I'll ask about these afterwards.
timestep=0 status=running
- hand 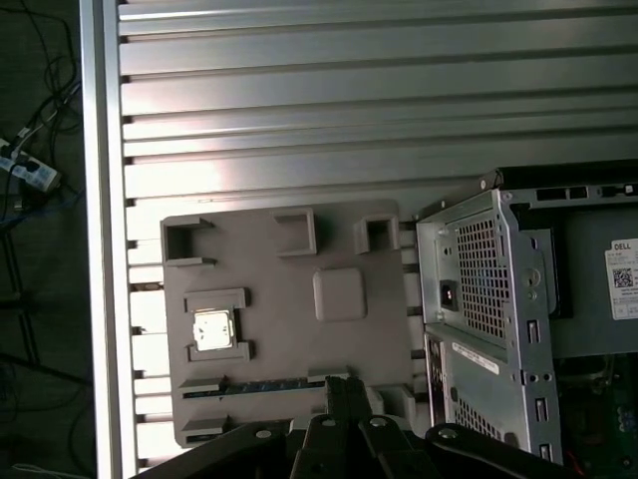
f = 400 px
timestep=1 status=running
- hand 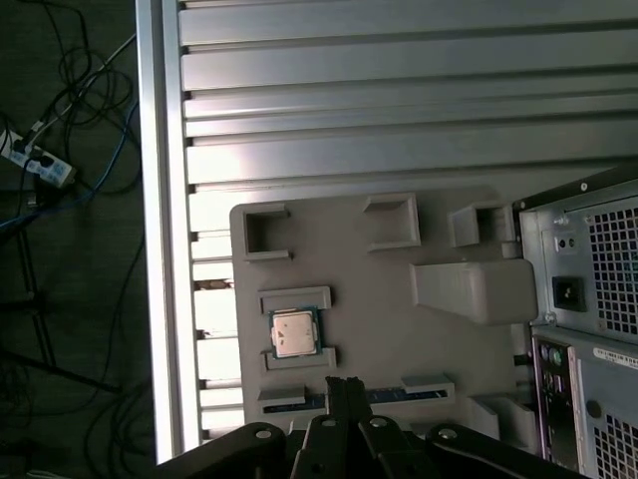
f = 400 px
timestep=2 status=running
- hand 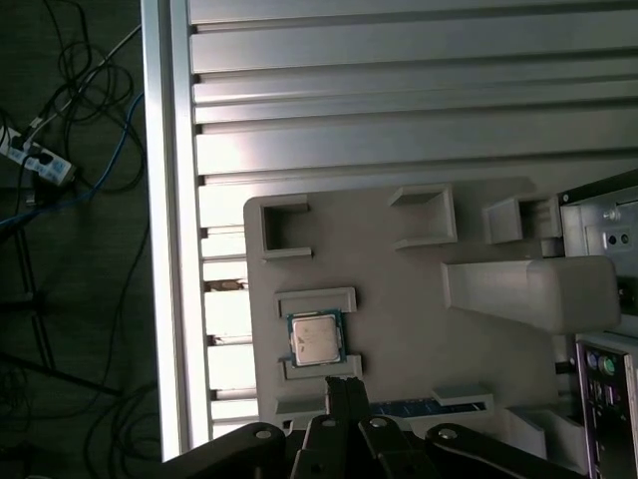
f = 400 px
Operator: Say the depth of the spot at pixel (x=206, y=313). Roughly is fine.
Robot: 12 inches
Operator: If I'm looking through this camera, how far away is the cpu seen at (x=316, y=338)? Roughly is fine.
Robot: 11 inches
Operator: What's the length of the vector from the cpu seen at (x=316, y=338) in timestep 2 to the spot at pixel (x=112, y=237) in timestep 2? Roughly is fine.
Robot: 42 inches
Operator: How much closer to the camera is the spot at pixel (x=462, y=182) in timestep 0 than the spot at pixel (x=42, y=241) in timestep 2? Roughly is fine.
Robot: 30 inches
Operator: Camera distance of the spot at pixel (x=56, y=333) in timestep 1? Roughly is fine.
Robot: 45 inches
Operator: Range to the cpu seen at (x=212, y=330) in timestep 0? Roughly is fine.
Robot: 14 inches
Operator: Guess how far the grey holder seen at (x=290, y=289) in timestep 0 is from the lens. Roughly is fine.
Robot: 14 inches
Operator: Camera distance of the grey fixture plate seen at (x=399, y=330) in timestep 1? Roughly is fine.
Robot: 12 inches
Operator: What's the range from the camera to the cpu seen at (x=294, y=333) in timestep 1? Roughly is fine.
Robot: 12 inches
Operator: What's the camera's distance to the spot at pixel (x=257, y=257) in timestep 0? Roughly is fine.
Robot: 14 inches
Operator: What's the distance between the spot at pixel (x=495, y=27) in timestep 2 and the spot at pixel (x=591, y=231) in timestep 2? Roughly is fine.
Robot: 7 inches
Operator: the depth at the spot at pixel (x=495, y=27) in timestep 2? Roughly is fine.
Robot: 12 inches
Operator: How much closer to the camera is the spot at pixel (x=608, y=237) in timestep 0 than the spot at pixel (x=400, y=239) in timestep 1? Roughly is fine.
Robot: 4 inches
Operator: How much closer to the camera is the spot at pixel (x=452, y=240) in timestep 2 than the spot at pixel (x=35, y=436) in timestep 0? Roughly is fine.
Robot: 36 inches
